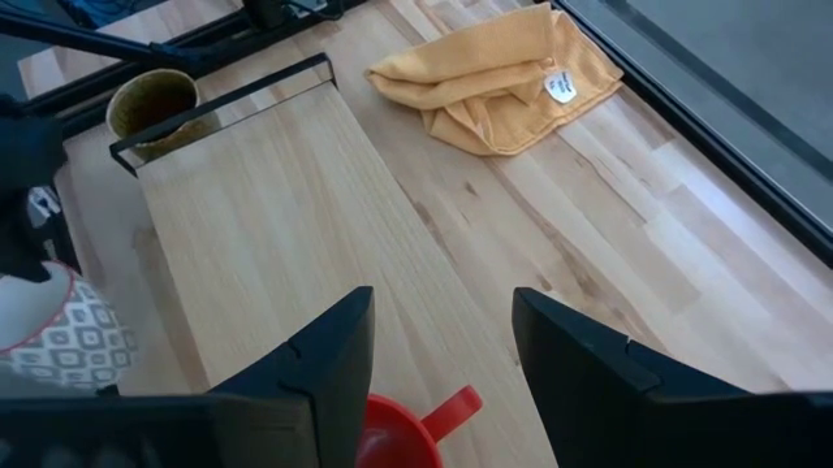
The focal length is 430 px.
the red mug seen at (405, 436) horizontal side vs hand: left
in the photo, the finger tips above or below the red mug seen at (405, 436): above
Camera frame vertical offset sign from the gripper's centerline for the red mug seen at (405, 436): down
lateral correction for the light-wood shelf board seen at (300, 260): left
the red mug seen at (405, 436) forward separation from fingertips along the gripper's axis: 0.069 metres
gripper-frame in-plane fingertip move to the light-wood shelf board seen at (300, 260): left 0.103 metres and down 0.085 metres
